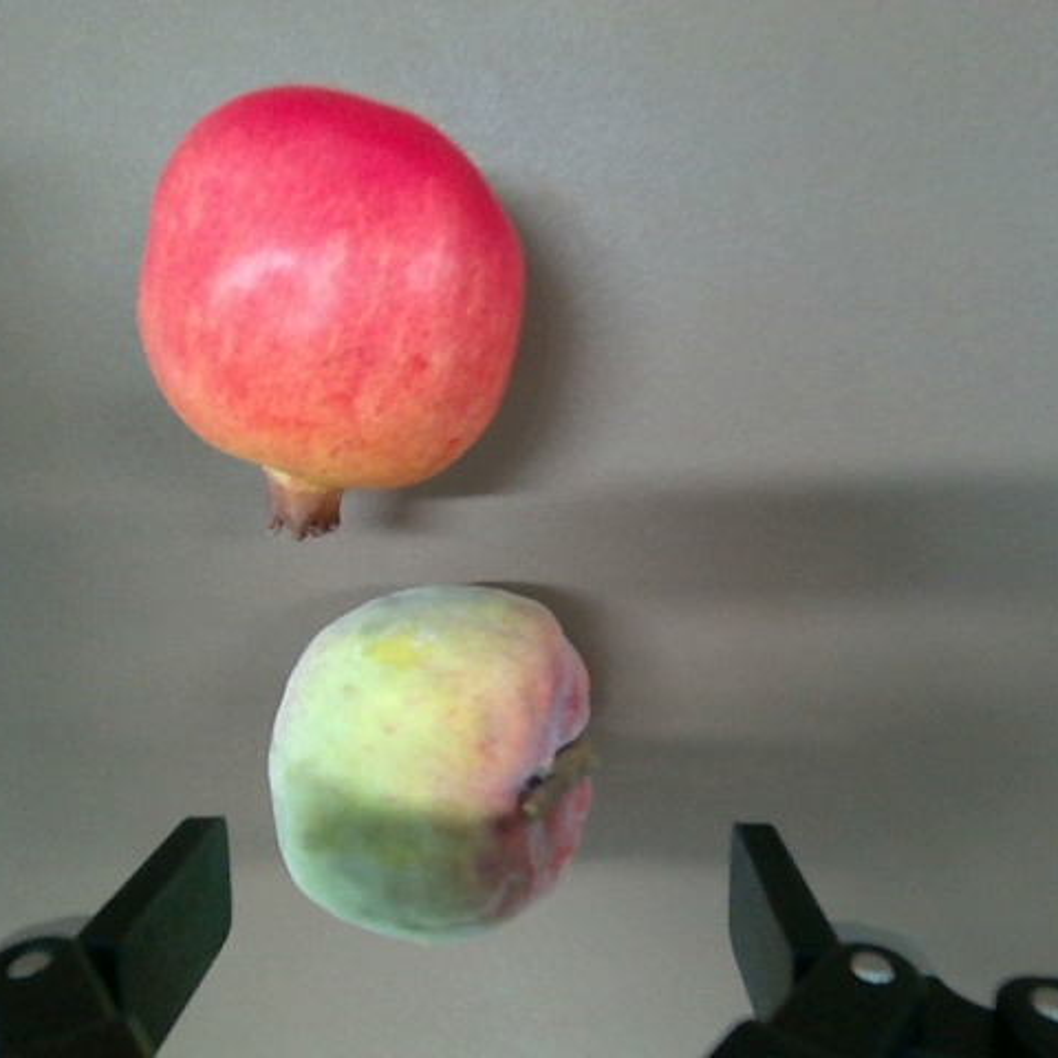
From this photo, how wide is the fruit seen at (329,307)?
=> 7.1 cm
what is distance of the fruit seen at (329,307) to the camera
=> 14.3 cm
